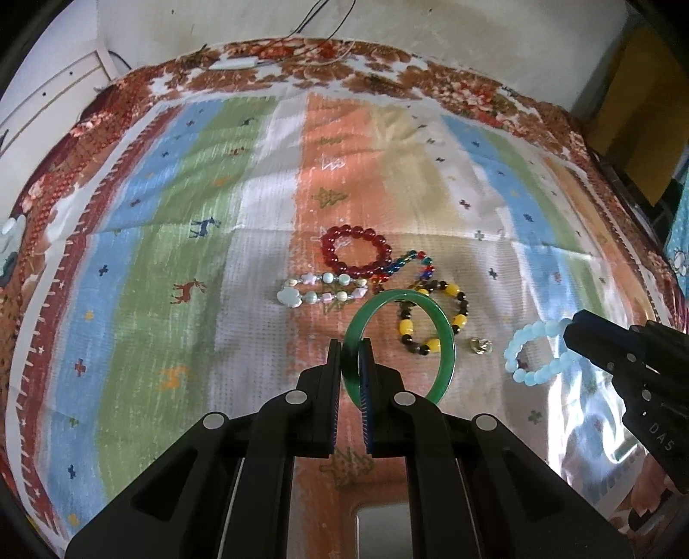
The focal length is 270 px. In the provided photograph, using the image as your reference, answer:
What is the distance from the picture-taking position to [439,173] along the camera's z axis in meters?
0.374

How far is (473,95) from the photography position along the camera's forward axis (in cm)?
62.4

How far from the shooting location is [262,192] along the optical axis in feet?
0.971

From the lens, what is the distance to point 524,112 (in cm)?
65.6

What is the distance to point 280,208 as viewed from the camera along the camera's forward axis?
28.9 centimetres

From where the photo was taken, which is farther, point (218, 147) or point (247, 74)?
point (247, 74)

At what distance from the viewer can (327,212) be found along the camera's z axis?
11.71 inches

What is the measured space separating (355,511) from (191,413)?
149 millimetres

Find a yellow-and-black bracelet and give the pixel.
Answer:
(458, 320)

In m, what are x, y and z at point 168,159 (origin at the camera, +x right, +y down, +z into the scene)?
(-0.286, -0.198, 0.313)

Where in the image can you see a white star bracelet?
(321,290)

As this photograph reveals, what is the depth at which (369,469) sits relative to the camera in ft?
0.557

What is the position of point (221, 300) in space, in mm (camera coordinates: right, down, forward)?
(-116, 15, 220)

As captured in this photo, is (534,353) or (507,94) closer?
(534,353)

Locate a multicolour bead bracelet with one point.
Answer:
(420, 262)

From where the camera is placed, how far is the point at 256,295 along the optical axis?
0.230 meters

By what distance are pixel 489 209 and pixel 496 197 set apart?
4.7 cm

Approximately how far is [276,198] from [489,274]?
270mm

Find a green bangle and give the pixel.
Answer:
(445, 339)

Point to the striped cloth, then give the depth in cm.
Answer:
(172, 257), 23.2 cm

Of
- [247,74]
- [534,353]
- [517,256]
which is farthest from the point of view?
[247,74]

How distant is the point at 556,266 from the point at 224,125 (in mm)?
604

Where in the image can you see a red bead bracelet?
(333, 254)
